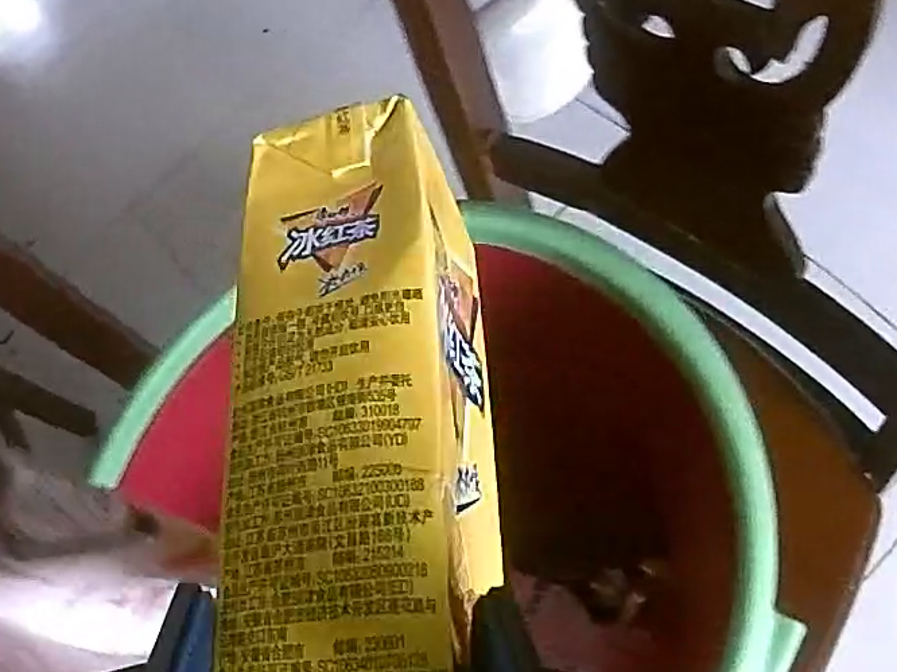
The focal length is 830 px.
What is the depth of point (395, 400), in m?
0.124
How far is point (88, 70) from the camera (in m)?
1.638
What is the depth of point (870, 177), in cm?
88.8
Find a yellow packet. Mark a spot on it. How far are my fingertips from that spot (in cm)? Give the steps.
Where the fingertips would meet: at (347, 635), depth ~ 12.9 cm
Yellow packet: at (356, 536), depth ~ 11.6 cm
Forward = object depth - fingertip depth = 11.6 - 12.9 = -1.3 cm
Right of the fingertips ~ 0.1 cm
Down from the fingertips ~ -1.8 cm
Straight-line distance = sqrt(forward**2 + right**2 + down**2) = sqrt((-1.3)**2 + 0.1**2 + (-1.8)**2) = 2.2 cm
